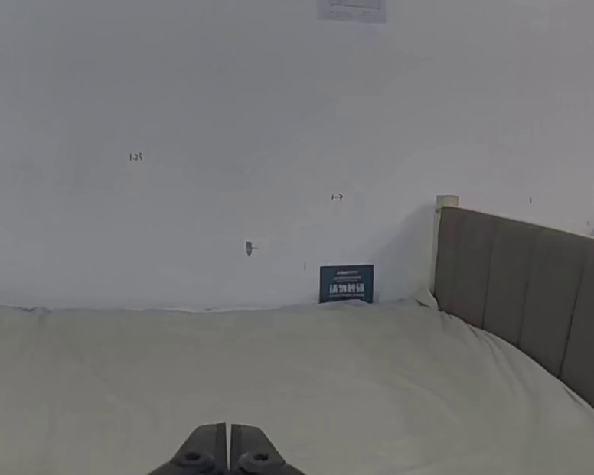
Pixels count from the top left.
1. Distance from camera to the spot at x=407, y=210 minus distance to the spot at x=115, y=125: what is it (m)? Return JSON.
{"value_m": 0.19}
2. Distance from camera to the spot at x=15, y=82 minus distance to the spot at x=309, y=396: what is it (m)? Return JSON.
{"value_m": 0.35}
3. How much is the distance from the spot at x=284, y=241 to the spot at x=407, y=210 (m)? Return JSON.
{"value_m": 0.41}
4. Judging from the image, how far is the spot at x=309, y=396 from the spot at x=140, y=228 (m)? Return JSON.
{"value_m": 0.77}
